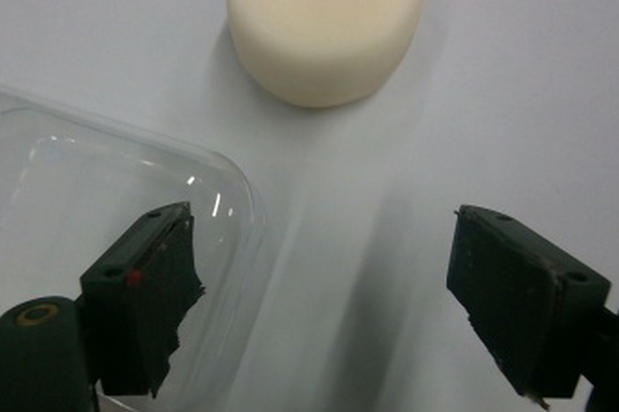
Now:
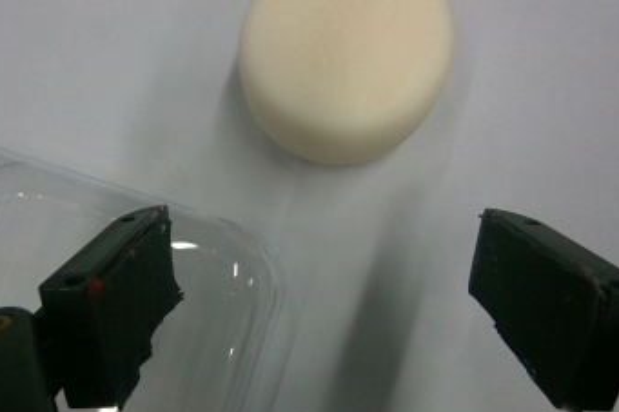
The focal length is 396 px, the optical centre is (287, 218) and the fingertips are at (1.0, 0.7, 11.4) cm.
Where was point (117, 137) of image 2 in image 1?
[120, 78]
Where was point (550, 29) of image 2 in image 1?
out of view
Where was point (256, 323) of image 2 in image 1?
[236, 256]
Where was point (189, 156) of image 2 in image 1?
[187, 97]
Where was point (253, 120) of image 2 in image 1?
[239, 63]
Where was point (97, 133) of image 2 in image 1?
[101, 75]
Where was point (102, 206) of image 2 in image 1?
[105, 142]
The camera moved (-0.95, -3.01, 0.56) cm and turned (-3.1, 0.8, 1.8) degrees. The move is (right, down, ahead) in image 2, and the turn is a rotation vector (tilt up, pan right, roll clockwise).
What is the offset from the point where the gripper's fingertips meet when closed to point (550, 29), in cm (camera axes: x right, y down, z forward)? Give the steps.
Same point in image 1: out of view, so can't triangulate
Depth by eye ~ 14.3 cm
Right of the camera ~ 9.7 cm
Down from the camera ~ -6.9 cm
Offset = (right, down, depth) - fingertips = (9.7, -6.9, 14.3) - (1.0, 0.7, 11.4) = (8.7, -7.6, 2.9) cm
Between the fingers? no
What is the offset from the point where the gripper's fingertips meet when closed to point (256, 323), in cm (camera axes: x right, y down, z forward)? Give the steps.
Same point in image 1: (236, 256)
Lens distortion: small
Without the rotation = (236, 256) rotated by (3.1, -0.8, -1.8) degrees = (231, 236)
Disparity in y = 236 - 323 = -87 px
Pixels from centre = 236 - 218 = 18 px
Depth = (focal length * move down - pixels from centre * move ahead) / disparity = (396 * (-3.01) - 18 * 0.56) / (-87) = (-1191.96 - 10.08) / (-87) = -1202.04 / (-87) = 13.8 cm
Right of the camera = (x - centre x) * depth / focal length = (256 - 287) * 13.8 / 396 = -1.1 cm
Down from the camera = (y - centre y) * depth / focal length = (323 - 218) * 13.8 / 396 = 3.7 cm
Offset = (right, down, depth) - fingertips = (-1.1, 3.7, 13.8) - (1.0, 0.7, 11.4) = (-2.1, 3.0, 2.4) cm
Between the fingers? no
